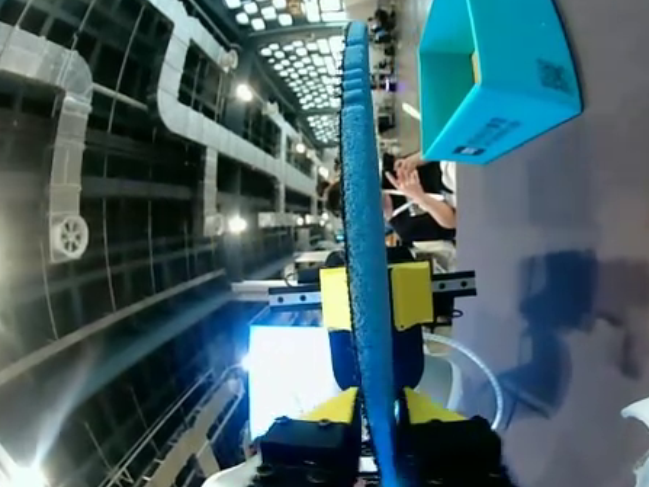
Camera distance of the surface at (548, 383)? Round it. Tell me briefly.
About 1 ft.

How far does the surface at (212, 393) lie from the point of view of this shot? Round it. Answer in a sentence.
The depth is 20 ft.

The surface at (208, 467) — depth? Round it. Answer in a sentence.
It's 16 ft away.

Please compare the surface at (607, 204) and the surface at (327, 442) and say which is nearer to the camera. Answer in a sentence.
The nearer one is the surface at (327, 442).

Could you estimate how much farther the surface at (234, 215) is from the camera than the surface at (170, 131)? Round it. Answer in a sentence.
My estimate is 8 ft.

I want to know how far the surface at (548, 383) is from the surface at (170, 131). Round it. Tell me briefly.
Approximately 20 ft.

